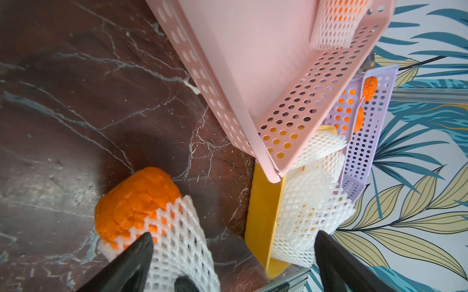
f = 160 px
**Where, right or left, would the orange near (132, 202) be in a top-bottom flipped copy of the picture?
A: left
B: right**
A

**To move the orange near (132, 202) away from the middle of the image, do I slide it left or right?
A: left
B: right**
A

